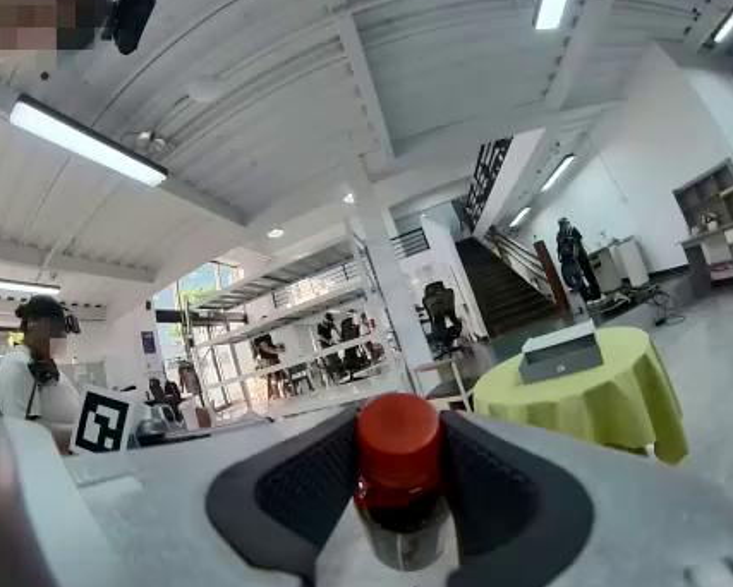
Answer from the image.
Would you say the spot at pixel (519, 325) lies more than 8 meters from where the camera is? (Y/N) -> N
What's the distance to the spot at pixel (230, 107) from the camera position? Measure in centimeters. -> 162.6 centimeters
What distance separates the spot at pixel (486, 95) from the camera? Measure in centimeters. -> 206.4 centimeters
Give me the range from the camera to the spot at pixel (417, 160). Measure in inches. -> 103.5 inches
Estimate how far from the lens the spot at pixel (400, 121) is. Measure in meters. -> 2.285 meters
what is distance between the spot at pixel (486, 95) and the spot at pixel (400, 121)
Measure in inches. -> 37.1 inches
